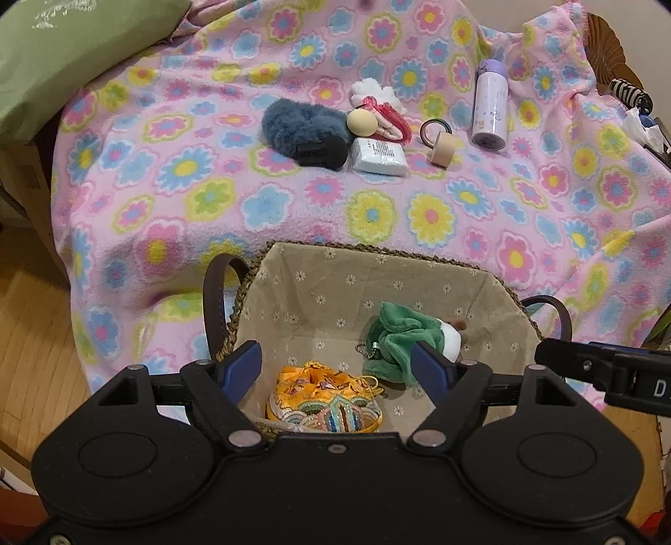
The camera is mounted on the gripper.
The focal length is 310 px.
The straight-line distance between the beige ball near (360,123) and the purple bottle near (491,109) is 28 cm.
As the crow flies, the white tissue pack near (380,157) to the blanket near (461,210) is 11 cm.
Of the purple bottle near (491,109) and the blanket near (461,210), the one with the larger depth is the purple bottle.
The camera sees pixel (191,217) at a depth of 26 cm.
The camera's distance to the beige ball near (360,123) comes out to 34 cm.
From the camera's viewpoint, the farther of the white tissue pack near (380,157) and the woven basket near (294,268) is the white tissue pack.
